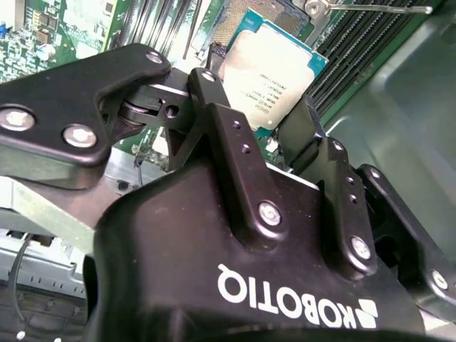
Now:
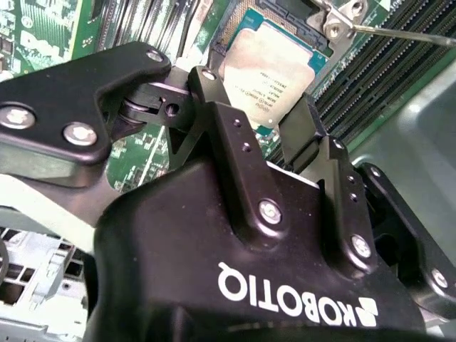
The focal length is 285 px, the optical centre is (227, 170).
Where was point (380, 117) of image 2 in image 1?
[355, 83]
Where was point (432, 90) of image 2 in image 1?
[396, 60]
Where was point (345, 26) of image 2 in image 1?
[322, 4]
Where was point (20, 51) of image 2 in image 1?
[62, 27]
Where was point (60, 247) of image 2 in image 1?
hidden
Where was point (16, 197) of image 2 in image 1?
on the gripper
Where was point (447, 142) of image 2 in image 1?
[404, 98]
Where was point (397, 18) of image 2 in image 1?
out of view
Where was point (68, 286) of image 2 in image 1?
hidden
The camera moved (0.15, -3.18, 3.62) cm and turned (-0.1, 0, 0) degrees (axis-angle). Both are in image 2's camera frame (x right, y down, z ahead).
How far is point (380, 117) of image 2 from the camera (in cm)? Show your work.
In image 1: (355, 83)
Lens distortion: small
With the camera's turn undone = (355, 83) rotated by (0.1, 0, 0) degrees = (355, 82)
Disparity in y = 82 - 117 = -35 px
Pixels from centre = 82 - 170 = -88 px
Depth = (focal length · move down - pixels from centre · move ahead) / disparity = (285 · (-3.18) - (-88) · 3.62) / (-35) = (-906.3 - (-318.56)) / (-35) = -587.74 / (-35) = 16.8 cm
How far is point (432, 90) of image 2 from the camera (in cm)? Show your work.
In image 1: (396, 60)
Lens distortion: small
With the camera's turn undone = (396, 60) rotated by (0.1, 0, 0) degrees = (396, 59)
Disparity in x = 396 - 432 = -36 px
Pixels from centre = 396 - 227 = 169 px
Depth = (focal length · move right - pixels from centre · move ahead) / disparity = (285 · 0.15 - 169 · 3.62) / (-36) = (42.75 - 611.78) / (-36) = -569.03 / (-36) = 15.8 cm
